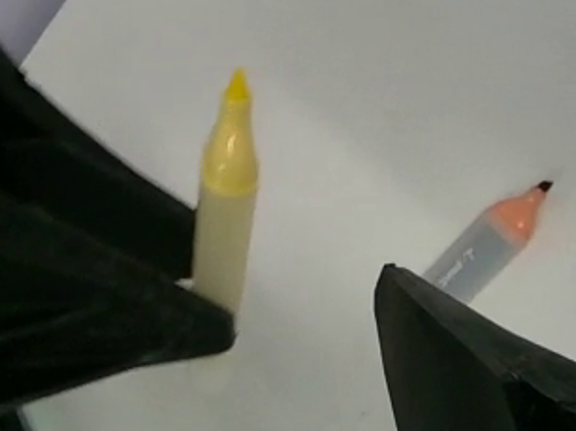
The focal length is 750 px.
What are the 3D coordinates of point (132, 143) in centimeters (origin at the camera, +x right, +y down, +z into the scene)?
(-10.7, -4.9, 50.5)

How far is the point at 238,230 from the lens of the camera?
0.19 meters

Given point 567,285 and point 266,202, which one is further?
point 266,202

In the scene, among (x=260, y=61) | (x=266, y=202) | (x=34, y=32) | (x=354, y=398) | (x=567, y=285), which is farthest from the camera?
(x=34, y=32)

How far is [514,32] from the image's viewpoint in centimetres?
37.1

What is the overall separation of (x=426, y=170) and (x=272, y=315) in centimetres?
11.2

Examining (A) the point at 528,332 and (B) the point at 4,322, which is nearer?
(B) the point at 4,322

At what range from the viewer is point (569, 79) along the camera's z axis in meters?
0.35

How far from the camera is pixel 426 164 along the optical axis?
1.242 feet

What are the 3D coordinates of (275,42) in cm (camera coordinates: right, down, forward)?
(-0.8, -10.6, 45.6)

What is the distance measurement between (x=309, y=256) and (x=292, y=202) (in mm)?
34

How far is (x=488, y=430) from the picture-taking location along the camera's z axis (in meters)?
0.09

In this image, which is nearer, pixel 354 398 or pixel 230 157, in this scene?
pixel 230 157

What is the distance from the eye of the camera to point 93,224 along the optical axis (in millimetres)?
208

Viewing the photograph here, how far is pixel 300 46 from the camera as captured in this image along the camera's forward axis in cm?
44.5

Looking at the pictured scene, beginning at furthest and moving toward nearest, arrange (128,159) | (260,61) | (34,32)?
1. (34,32)
2. (128,159)
3. (260,61)

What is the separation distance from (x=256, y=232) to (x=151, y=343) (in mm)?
236

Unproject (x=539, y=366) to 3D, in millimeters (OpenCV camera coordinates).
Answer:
(31, 19, 98)

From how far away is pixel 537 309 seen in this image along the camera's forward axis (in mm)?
332

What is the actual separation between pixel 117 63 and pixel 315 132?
0.638 ft

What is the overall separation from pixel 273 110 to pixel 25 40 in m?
0.31

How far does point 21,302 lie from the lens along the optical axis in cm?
17.6

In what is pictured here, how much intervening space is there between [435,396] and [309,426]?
0.27m
